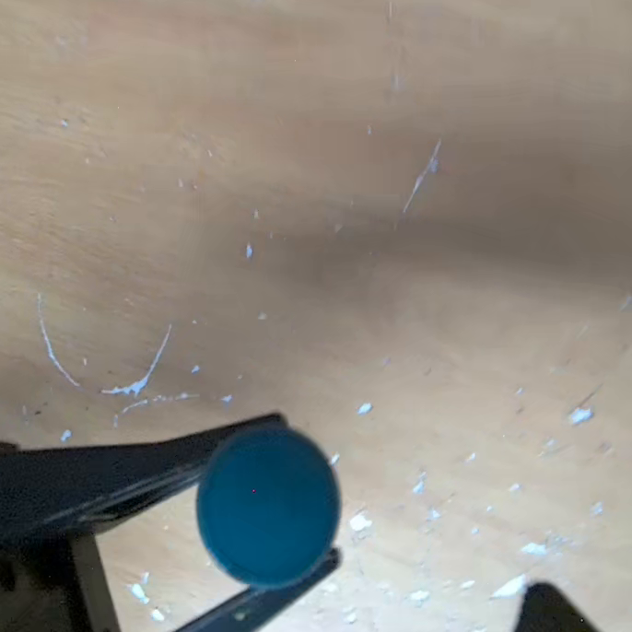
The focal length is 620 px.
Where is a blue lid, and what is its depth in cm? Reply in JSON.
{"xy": [268, 491], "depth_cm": 13.3}
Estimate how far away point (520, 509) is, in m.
0.294
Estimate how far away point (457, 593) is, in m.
0.293
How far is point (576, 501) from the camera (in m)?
0.289
